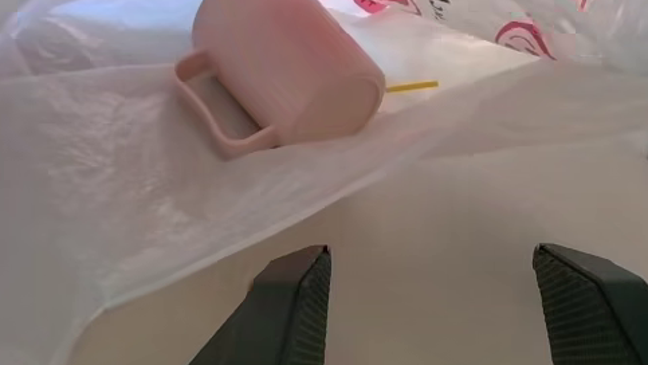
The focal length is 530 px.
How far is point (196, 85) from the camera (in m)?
0.249
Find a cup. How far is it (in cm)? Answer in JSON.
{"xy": [306, 82], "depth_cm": 22.9}
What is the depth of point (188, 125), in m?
0.239
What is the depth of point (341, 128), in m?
0.249
